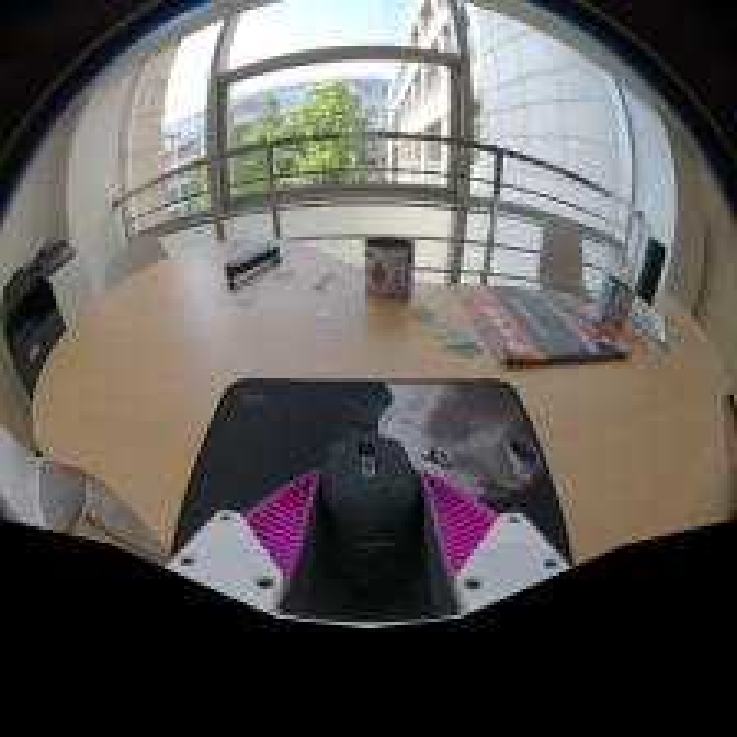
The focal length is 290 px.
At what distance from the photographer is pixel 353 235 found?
161.2 cm

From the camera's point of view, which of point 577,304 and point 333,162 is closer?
point 577,304

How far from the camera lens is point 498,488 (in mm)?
191

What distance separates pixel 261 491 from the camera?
0.190 meters

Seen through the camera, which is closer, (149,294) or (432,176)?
(149,294)

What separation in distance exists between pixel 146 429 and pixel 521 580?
0.327 metres

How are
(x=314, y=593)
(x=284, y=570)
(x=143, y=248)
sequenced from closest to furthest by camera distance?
(x=284, y=570), (x=314, y=593), (x=143, y=248)

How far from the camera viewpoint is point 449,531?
9.2 centimetres

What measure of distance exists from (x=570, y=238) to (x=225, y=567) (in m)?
1.727

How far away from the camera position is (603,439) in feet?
0.712

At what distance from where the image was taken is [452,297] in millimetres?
428

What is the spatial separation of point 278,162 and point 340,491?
178.8 cm

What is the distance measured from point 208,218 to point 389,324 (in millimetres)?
1831

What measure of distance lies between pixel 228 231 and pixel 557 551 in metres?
2.078

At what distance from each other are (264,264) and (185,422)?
0.395 metres

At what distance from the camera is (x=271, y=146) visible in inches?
46.55

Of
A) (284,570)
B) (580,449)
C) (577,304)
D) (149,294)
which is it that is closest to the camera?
(284,570)

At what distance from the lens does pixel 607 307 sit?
0.382 m

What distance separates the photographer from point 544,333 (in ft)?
1.146

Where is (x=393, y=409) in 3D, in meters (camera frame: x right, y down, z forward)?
(0.022, 0.038, 0.256)

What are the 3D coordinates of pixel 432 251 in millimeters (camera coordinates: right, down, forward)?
(404, -736, 1699)

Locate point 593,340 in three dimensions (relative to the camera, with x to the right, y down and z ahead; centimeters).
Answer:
(34.9, -4.2, 34.2)

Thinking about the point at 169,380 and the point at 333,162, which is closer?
the point at 169,380
